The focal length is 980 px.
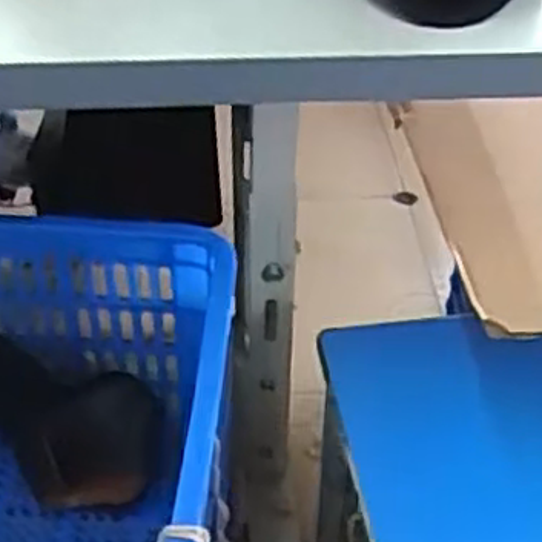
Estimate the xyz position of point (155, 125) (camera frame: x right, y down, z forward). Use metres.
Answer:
(-0.171, -0.217, 1.508)

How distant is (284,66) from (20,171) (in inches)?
39.74

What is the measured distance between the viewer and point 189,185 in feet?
5.160

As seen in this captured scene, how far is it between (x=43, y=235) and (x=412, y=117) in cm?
36.2

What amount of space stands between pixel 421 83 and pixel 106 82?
0.734 feet

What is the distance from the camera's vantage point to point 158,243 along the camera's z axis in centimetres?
82.9

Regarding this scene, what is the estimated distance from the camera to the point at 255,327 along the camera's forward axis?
1.031 meters

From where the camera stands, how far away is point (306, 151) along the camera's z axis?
1817 millimetres

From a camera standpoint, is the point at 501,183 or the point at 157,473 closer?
the point at 501,183

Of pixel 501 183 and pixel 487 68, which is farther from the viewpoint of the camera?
pixel 501 183

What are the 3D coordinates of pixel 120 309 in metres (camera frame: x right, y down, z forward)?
(-0.134, 0.035, 0.886)

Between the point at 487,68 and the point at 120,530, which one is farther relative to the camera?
the point at 120,530

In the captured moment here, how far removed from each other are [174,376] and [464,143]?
1.126ft

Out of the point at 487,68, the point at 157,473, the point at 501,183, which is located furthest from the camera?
the point at 157,473

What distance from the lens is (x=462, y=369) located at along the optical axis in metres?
0.935

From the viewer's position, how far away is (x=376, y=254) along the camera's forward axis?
1761 millimetres

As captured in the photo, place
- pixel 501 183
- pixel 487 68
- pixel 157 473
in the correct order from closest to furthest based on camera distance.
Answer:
pixel 487 68
pixel 501 183
pixel 157 473

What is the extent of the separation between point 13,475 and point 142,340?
19.6 centimetres

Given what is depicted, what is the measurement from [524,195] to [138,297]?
0.346 meters

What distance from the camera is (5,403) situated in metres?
0.936

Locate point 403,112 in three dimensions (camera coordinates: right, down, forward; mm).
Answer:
(126, -149, 943)

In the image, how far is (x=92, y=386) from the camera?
927 mm

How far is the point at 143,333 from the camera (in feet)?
2.949
